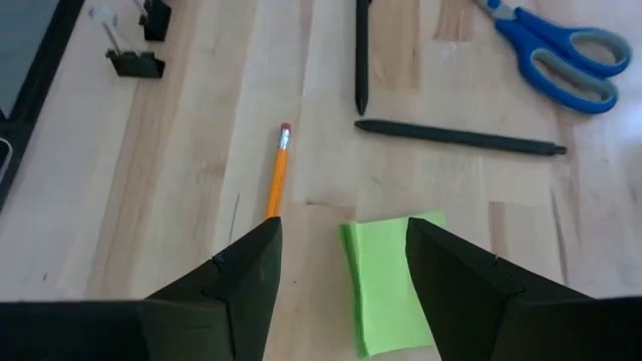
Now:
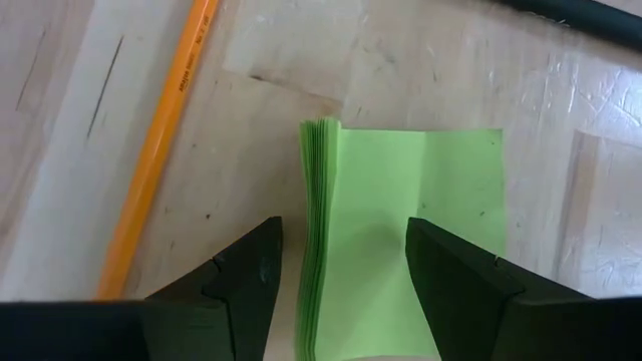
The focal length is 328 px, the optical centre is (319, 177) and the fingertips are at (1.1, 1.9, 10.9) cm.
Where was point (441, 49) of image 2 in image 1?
[404, 171]
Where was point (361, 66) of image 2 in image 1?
[362, 187]
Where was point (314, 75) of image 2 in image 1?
[339, 197]
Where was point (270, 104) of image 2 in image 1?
[318, 216]
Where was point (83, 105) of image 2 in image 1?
[224, 232]
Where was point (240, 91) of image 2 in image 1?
[301, 212]
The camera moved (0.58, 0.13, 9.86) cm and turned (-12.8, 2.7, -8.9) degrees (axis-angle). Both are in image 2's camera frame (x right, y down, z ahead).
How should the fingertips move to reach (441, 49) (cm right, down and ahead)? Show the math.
In image 1: (404, 171)
Lens distortion: small
With the camera's turn undone = (404, 171) rotated by (12.8, -2.7, 8.9) degrees = (395, 109)
Shift in y = 109 − 49 = 60 px
Pixels from centre = 109 − 177 = -68 px
Depth = (focal length × move down − pixels from centre × move ahead) ÷ shift = (328 × 0.13 − (-68) × 9.86) ÷ 60 = (42.64 − (-670.48)) ÷ 60 = 713.12 ÷ 60 = 11.9 cm
Right of the camera = (x − centre x) × depth ÷ focal length = (441 − 319) × 11.9 ÷ 328 = 4.4 cm
Down from the camera = (y − centre y) × depth ÷ focal length = (49 − 177) × 11.9 ÷ 328 = -4.6 cm
Offset = (right, down, depth) − fingertips = (4.4, -4.6, 11.9) − (1.1, 1.9, 10.9) = (3.3, -6.5, 1.0) cm
Between the fingers? no
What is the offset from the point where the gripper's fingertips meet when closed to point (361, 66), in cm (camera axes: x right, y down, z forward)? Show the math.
In image 1: (362, 187)
Lens distortion: small
With the camera's turn undone = (362, 187) rotated by (12.8, -2.7, 8.9) degrees = (351, 119)
Shift in y = 119 − 66 = 53 px
Pixels from centre = 119 − 177 = -58 px
Depth = (focal length × move down − pixels from centre × move ahead) ÷ shift = (328 × 0.13 − (-58) × 9.86) ÷ 53 = (42.64 − (-571.88)) ÷ 53 = 614.52 ÷ 53 = 11.6 cm
Right of the camera = (x − centre x) × depth ÷ focal length = (361 − 319) × 11.6 ÷ 328 = 1.5 cm
Down from the camera = (y − centre y) × depth ÷ focal length = (66 − 177) × 11.6 ÷ 328 = -3.9 cm
Offset = (right, down, depth) − fingertips = (1.5, -3.9, 11.6) − (1.1, 1.9, 10.9) = (0.4, -5.8, 0.7) cm
Between the fingers? no
